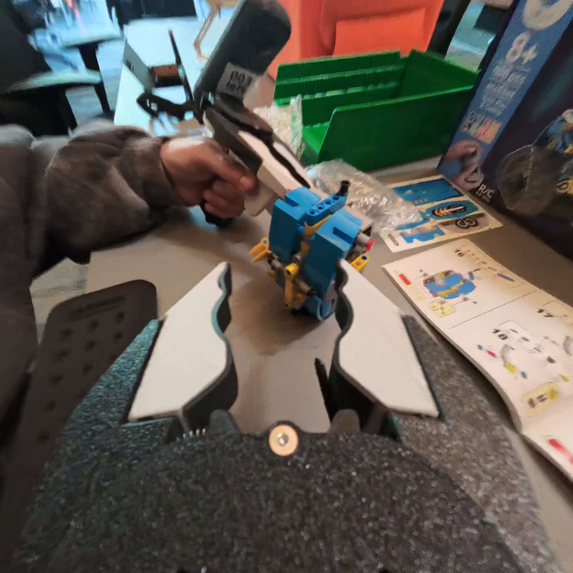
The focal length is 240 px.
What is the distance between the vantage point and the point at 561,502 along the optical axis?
6.45 inches

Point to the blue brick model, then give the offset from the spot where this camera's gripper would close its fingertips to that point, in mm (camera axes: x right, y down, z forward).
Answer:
[310,248], offset (16, -10, 7)

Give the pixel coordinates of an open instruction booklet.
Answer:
[496, 325]

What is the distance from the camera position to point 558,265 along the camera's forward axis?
0.935 feet

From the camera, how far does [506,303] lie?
0.244 metres

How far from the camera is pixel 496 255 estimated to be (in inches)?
11.61

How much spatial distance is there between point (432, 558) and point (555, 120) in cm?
40.5

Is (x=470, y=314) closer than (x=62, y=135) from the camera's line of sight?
Yes

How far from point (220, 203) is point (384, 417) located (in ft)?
0.896

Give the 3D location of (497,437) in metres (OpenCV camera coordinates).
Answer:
(0.049, 0.035, 0.055)

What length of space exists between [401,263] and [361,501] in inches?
11.10

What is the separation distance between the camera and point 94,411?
0.061 metres

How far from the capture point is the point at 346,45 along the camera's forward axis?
0.432 metres

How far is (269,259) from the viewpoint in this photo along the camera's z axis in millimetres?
206

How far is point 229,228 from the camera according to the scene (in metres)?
0.327

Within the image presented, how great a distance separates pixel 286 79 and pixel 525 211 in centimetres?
43.0

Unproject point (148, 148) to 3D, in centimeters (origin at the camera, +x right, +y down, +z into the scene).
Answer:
(-15.2, -15.2, 26.5)

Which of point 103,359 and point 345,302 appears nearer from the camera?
point 345,302

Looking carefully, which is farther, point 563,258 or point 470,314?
point 563,258
